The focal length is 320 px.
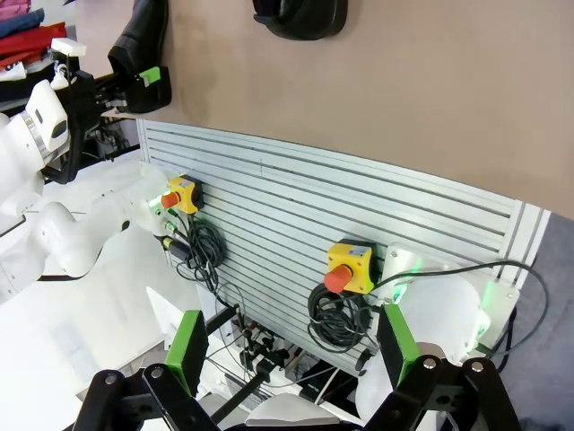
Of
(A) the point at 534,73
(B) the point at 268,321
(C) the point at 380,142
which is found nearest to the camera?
(A) the point at 534,73

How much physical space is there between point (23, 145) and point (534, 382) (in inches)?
80.16

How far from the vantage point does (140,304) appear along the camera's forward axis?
155.9cm

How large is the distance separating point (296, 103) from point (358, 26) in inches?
4.97

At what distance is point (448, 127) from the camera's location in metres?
0.286

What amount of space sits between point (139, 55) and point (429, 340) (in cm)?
61.5

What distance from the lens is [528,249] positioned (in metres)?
0.388

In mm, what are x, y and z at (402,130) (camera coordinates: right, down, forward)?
(121, -97, 319)

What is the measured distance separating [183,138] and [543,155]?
0.781 meters

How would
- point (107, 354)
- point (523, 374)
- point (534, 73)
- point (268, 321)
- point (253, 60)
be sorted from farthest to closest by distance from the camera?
point (107, 354), point (523, 374), point (268, 321), point (253, 60), point (534, 73)

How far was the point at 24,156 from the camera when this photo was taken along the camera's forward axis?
316 mm

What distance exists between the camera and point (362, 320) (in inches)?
25.52

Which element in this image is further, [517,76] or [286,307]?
[286,307]

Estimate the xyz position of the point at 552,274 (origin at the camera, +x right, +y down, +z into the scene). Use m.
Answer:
(1.080, 0.210, 0.991)

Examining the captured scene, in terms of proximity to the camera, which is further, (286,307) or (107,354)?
(107,354)

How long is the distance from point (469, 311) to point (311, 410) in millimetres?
301

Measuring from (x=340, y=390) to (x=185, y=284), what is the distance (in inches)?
27.88

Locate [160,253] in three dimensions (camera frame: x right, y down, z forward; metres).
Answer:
(-0.508, 0.125, 1.234)

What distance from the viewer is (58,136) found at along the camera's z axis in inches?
13.06

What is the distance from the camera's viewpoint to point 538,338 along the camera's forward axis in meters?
1.101

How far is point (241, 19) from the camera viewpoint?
1.231ft

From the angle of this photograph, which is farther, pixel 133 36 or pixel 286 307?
pixel 286 307

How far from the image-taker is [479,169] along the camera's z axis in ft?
0.928
